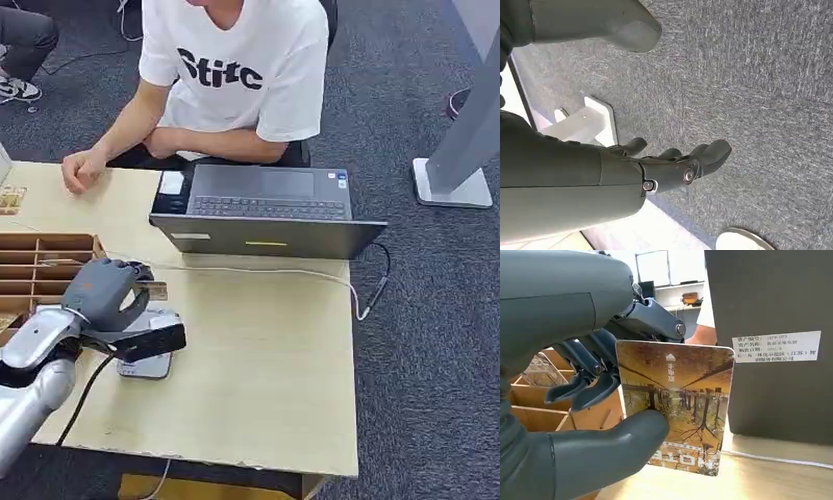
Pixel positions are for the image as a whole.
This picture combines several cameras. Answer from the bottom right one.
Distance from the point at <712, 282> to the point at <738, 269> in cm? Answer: 2.0
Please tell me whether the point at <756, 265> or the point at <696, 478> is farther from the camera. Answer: point at <696, 478>
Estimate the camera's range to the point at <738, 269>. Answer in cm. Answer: 15.3
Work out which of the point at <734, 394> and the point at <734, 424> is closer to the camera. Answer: point at <734, 394>
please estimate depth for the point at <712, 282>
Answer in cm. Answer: 16.3
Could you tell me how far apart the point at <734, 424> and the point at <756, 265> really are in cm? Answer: 18.4
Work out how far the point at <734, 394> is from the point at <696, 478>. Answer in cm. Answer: 9.7
